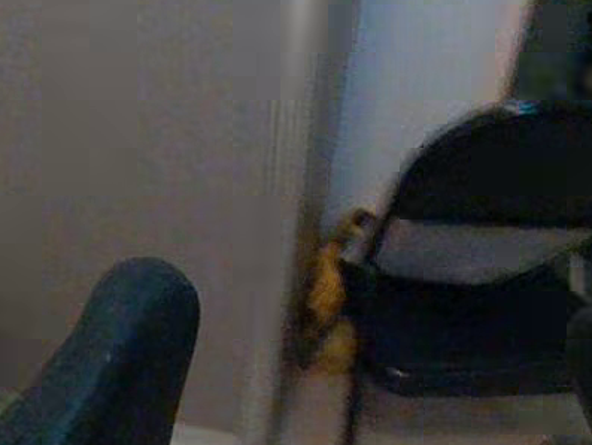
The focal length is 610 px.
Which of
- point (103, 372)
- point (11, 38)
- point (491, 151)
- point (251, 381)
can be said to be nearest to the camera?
point (103, 372)

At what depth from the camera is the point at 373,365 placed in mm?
695

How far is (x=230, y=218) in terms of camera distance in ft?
2.562

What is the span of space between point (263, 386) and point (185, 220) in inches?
10.15

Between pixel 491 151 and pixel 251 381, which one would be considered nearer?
pixel 491 151

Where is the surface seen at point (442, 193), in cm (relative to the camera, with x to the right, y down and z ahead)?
(14.5, -2.8, 59.9)

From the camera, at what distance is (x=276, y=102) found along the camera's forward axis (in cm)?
68.5

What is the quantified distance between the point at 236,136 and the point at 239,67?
0.080 m

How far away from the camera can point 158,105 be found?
72.1 centimetres

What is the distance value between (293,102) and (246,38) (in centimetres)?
8.3

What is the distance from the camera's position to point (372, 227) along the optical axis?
0.673 m

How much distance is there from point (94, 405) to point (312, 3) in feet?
2.026

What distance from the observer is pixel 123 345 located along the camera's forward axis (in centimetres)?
7.5

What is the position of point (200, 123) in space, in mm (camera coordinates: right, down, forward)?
(-110, -114, 724)

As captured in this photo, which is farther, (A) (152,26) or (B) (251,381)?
(B) (251,381)

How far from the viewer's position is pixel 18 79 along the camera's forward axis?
28.74 inches

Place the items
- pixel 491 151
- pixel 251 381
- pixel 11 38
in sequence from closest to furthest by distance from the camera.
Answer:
pixel 491 151 < pixel 11 38 < pixel 251 381

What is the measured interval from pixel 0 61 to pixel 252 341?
17.97 inches

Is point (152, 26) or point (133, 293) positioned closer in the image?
point (133, 293)

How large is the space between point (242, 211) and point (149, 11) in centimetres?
24.8

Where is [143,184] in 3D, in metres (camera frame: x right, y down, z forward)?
(-0.188, -0.046, 0.773)

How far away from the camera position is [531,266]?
81.3cm

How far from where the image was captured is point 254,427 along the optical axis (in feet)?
2.989
